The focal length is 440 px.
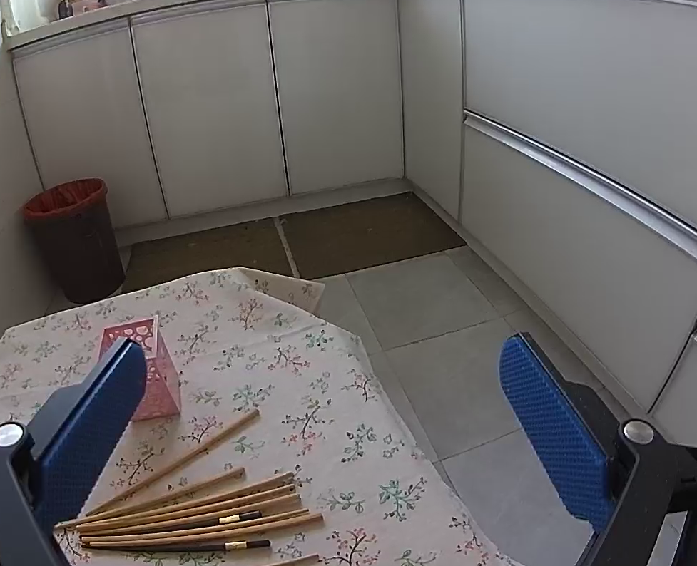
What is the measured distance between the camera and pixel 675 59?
401 mm

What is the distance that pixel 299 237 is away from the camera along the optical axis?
136.1cm

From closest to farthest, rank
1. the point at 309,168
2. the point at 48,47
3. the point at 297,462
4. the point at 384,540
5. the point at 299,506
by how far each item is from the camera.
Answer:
the point at 384,540 < the point at 299,506 < the point at 297,462 < the point at 48,47 < the point at 309,168

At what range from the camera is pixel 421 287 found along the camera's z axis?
3.657 feet

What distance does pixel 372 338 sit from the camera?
3.205ft

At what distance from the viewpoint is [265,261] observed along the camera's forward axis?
1.252 m

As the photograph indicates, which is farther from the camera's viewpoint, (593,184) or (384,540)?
(593,184)

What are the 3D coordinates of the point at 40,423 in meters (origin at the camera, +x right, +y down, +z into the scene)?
(-0.064, 0.033, 0.074)

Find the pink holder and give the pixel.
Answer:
[154, 376]

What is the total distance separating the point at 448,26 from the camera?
0.933m

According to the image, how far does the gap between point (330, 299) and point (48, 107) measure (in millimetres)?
1009

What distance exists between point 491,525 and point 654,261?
0.471m

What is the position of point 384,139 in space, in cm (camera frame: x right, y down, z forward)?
(12.1, -47.0, 139.2)

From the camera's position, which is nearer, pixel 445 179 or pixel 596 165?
pixel 596 165

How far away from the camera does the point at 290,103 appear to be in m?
1.237

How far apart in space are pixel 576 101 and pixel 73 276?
1266 millimetres

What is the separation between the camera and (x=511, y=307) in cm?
101.8

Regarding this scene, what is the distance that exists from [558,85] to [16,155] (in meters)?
1.364
